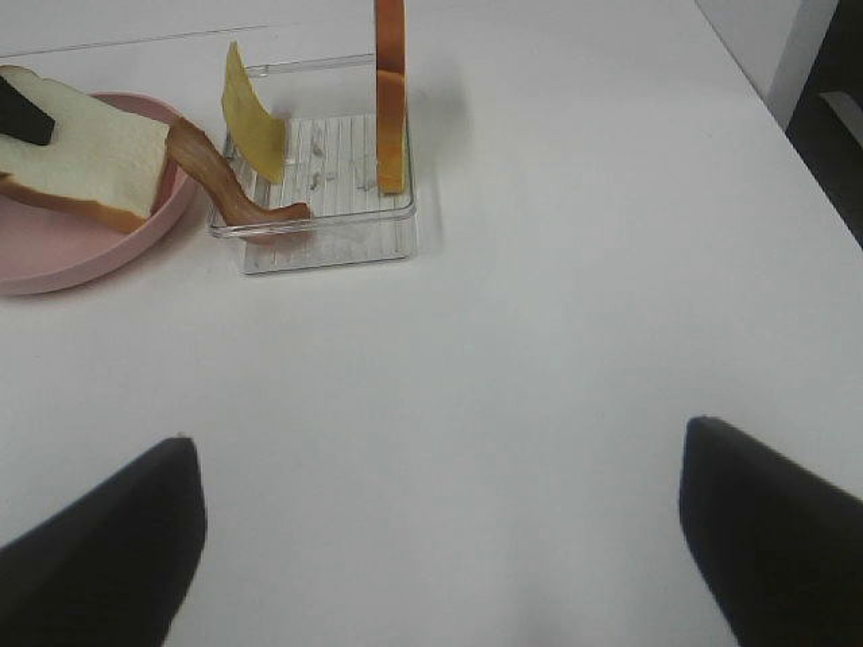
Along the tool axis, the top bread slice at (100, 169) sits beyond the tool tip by 376 millimeters.
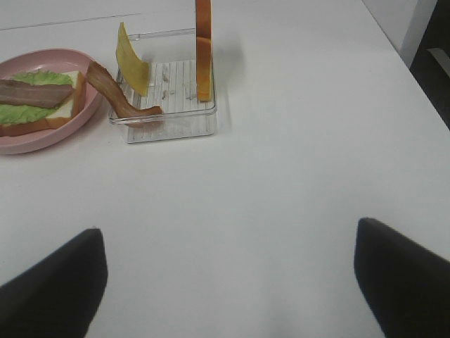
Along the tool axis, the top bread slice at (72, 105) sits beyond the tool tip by 382 millimeters.
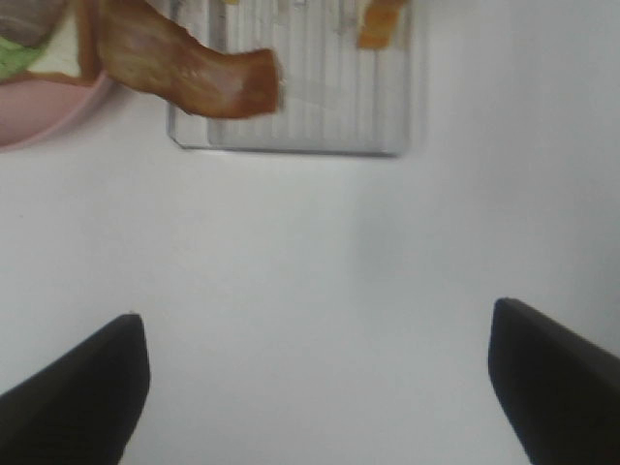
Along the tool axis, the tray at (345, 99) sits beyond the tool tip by 213 millimeters.
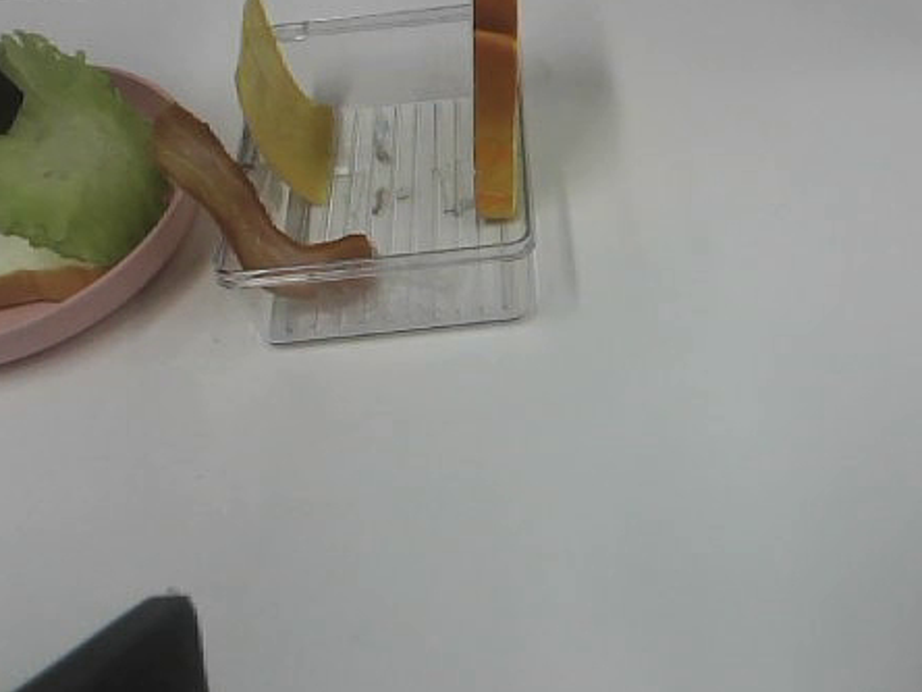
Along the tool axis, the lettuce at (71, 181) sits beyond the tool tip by 373 millimeters.
